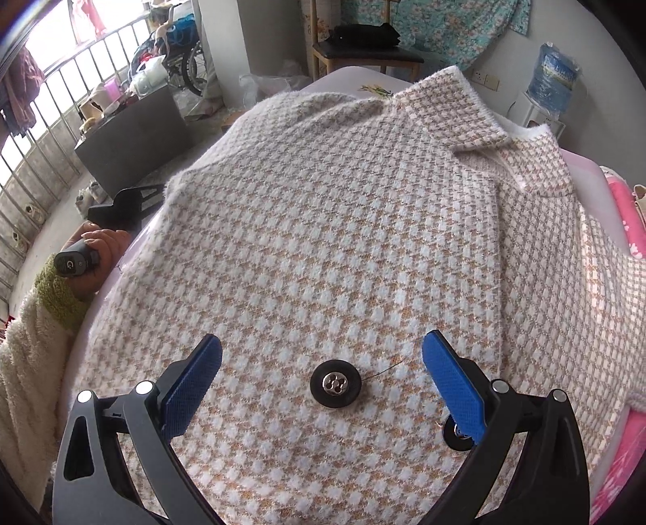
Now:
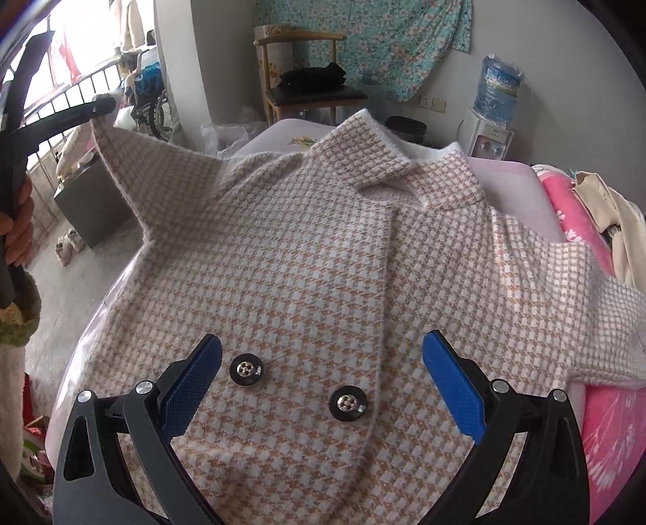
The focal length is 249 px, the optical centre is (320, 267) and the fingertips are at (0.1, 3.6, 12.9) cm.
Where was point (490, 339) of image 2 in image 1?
[578, 350]
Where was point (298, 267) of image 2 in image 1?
[400, 237]
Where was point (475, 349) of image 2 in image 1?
[568, 360]
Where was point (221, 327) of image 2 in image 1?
[290, 314]
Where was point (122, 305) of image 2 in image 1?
[137, 270]
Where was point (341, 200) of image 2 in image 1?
[438, 161]
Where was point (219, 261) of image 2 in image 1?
[283, 213]
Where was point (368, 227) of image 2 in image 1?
[475, 199]
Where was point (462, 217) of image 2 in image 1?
[557, 208]
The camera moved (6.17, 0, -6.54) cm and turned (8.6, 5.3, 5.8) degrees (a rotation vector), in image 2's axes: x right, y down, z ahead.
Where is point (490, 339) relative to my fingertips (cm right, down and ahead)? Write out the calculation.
Match in image 1: (578, 350)
Lens distortion: too large to triangulate
Estimated depth ≈ 19.3 cm
Right of the camera ≈ 16.5 cm
Down from the camera ≈ 7.0 cm
Offset = (right, down, depth) − fingertips = (16.5, 7.0, 19.3) − (0.1, 3.6, 12.9) = (16.4, 3.4, 6.4) cm
Between the fingers? no
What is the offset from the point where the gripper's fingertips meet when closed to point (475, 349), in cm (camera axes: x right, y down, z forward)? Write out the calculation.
Match in image 1: (568, 360)
Lens distortion: too large to triangulate
Estimated depth ≈ 18.8 cm
Right of the camera ≈ 14.3 cm
Down from the camera ≈ 7.5 cm
Offset = (right, down, depth) − fingertips = (14.3, 7.5, 18.8) − (0.1, 3.6, 12.9) = (14.2, 3.9, 5.9) cm
Between the fingers? no
